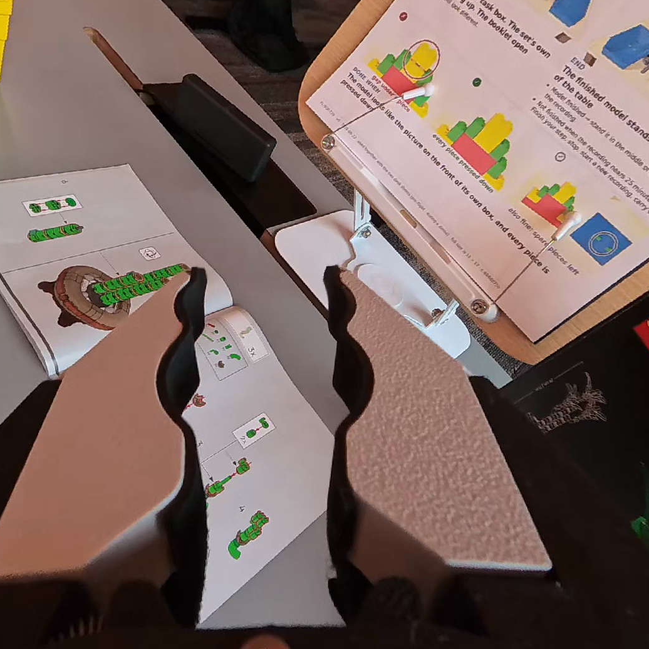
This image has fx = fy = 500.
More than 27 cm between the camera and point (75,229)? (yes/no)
yes
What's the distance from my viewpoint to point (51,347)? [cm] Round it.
35 cm
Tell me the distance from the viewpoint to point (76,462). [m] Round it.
0.07 m
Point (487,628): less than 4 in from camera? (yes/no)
yes
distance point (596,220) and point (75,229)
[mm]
418 mm
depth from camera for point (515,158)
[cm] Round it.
40 cm
